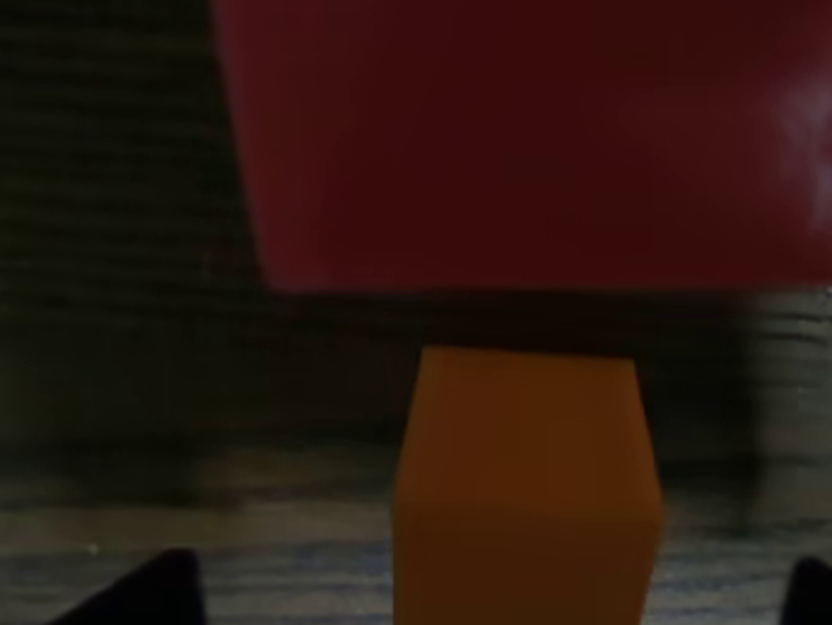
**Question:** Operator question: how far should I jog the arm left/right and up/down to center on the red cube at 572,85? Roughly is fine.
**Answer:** right: 7mm, then up: 65mm

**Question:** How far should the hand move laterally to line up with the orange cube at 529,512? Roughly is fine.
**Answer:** right: 5mm

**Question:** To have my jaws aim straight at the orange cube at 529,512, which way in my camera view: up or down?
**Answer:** up

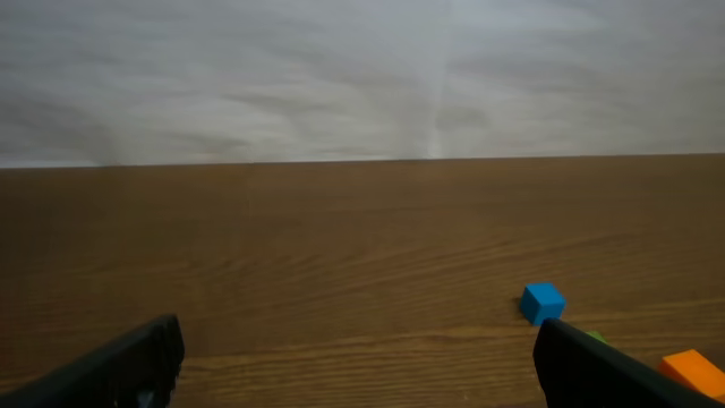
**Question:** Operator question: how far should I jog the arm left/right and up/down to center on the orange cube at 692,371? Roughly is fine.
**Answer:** right: 194mm, then down: 109mm

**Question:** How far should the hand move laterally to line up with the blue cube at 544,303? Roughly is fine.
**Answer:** right: 160mm

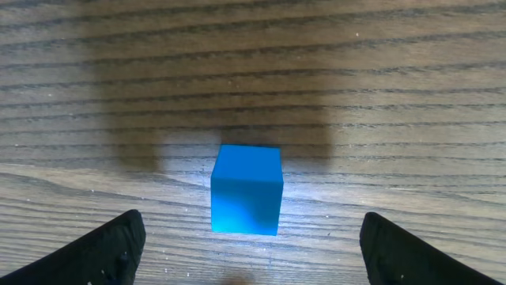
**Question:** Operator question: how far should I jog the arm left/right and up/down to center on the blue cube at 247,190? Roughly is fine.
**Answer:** left: 2mm, then up: 16mm

